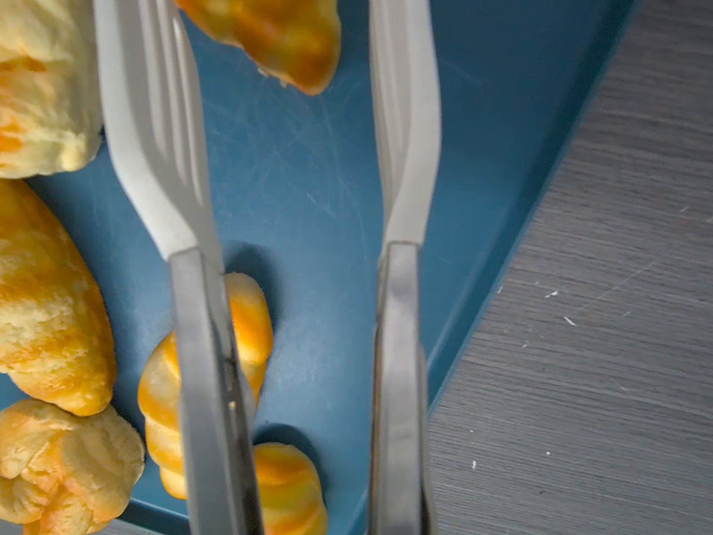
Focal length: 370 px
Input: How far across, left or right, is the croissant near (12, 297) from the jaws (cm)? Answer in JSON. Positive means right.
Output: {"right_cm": -13.1}
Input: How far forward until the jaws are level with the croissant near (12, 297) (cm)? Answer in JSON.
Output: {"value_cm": 8.7}
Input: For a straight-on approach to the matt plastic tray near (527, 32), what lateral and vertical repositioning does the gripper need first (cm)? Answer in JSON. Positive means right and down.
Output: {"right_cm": 8.5, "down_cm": -11.2}
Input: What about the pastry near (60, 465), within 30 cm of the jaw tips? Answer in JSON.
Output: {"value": true}
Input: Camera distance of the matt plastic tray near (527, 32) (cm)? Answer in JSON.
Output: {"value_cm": 14.6}
